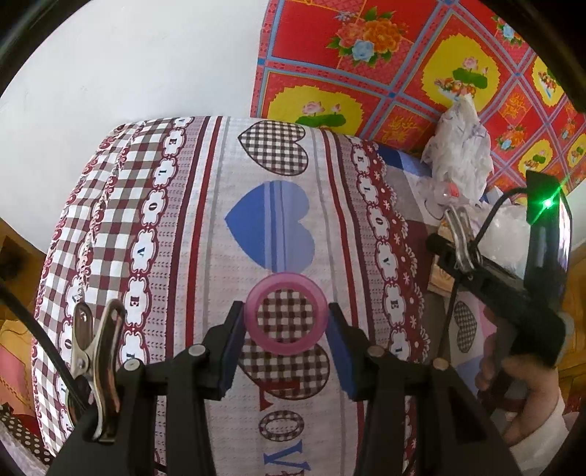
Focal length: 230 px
The point at (x=416, y=103) is at a depth of 7.9 inches.
The straight-line distance between the point at (x=406, y=209) and the point at (x=326, y=394) is 7.9 inches.
Of the point at (x=406, y=209) and the point at (x=97, y=223), the one with the larger depth is the point at (x=406, y=209).
Measured from the camera, the point at (x=326, y=394) is 5.4 inches away.
